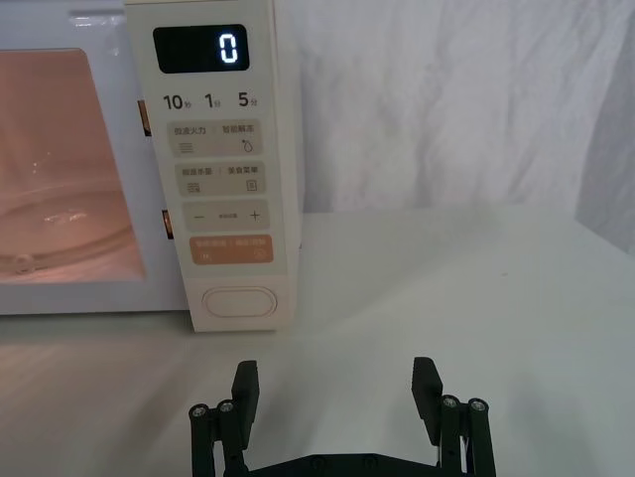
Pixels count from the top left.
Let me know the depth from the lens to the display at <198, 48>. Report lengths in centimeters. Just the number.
21.9
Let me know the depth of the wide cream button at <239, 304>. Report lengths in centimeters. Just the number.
30.1
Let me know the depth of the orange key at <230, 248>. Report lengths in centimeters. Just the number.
27.8
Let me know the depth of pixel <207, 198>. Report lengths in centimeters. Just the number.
26.1
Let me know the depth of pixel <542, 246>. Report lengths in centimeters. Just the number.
45.1
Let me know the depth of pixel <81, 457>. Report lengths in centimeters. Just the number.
23.3
